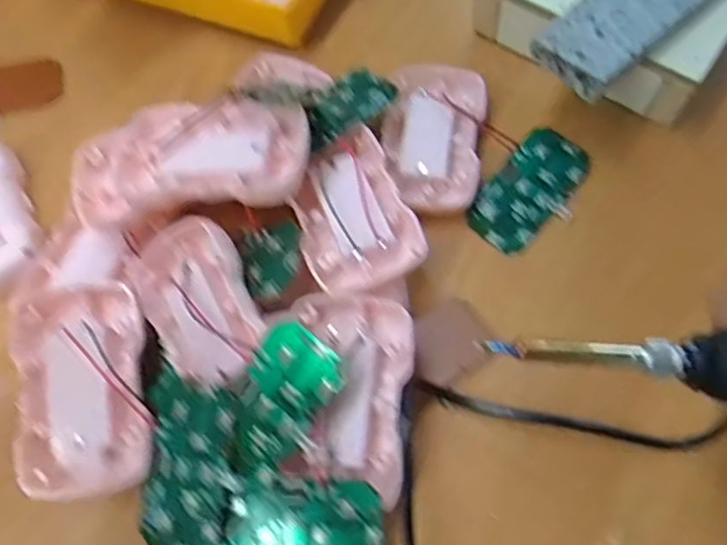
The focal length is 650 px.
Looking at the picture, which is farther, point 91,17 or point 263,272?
point 91,17

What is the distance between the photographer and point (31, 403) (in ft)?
0.993

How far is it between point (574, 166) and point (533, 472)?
16.0cm

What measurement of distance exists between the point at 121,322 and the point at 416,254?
14.0cm

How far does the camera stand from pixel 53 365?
0.999 ft

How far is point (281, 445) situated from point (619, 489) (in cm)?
14.9

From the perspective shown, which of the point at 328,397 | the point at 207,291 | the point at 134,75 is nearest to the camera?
the point at 328,397

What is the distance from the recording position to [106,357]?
0.302m

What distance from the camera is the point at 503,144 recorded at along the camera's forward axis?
1.142 feet

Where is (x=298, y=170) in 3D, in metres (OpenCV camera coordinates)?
(-0.031, -0.050, 0.315)

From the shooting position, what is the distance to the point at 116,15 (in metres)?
0.418

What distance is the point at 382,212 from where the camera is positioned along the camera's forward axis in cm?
31.6

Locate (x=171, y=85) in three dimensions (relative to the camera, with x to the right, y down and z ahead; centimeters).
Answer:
(-11.6, -11.4, 40.0)

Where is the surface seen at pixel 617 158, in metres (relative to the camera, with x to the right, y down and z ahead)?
(0.142, -0.064, 0.349)

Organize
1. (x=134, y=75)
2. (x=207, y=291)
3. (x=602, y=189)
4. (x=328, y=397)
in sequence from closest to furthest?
(x=328, y=397) → (x=207, y=291) → (x=602, y=189) → (x=134, y=75)

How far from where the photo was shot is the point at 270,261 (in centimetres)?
30.5

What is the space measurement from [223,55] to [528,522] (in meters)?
0.309

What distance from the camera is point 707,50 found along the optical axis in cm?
39.9

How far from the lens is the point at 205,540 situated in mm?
287

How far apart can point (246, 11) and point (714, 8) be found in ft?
0.925

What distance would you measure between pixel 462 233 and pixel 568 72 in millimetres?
97

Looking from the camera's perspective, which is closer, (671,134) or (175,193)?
(175,193)

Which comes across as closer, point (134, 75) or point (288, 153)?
point (288, 153)
